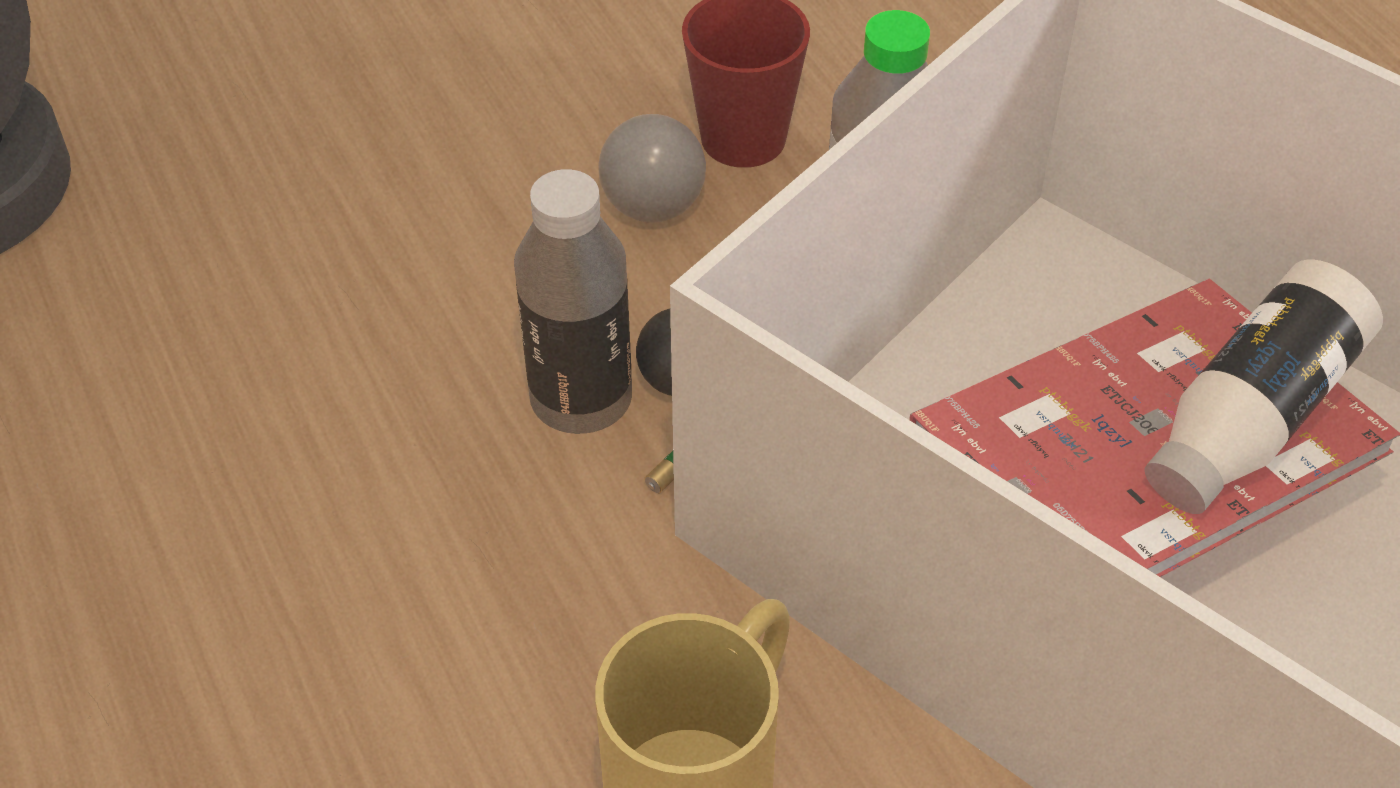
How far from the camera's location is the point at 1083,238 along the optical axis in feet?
3.165

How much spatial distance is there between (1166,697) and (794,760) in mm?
178

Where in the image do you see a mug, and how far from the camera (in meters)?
(692,701), 0.760 meters

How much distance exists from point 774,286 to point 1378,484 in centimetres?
31.4

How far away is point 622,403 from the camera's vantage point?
886 millimetres

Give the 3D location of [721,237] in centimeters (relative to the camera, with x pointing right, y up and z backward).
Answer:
(1.1, 8.3, -97.0)

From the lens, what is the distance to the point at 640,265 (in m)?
0.957

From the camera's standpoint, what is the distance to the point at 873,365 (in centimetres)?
90.9

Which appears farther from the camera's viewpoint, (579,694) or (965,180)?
(965,180)

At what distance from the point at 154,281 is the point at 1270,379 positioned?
558 millimetres

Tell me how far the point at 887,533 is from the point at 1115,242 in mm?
314

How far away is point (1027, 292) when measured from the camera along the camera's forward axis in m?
0.940

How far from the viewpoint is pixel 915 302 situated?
919 mm

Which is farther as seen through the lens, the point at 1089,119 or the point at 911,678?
the point at 1089,119

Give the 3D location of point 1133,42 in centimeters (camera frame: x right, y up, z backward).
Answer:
(20.8, 16.9, -87.6)

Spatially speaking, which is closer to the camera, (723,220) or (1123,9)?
(1123,9)

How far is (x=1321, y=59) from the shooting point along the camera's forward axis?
0.809m

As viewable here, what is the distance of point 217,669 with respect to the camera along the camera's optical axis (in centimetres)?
80.2
